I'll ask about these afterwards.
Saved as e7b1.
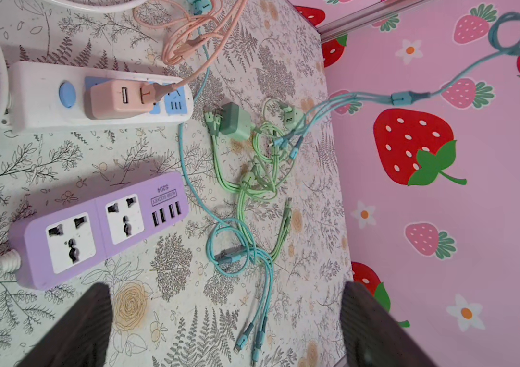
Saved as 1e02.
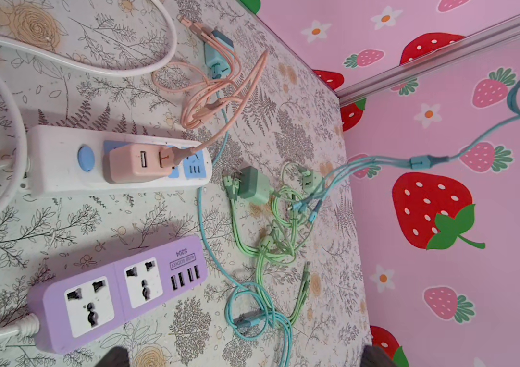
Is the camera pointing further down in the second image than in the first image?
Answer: No
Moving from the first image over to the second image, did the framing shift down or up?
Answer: Up
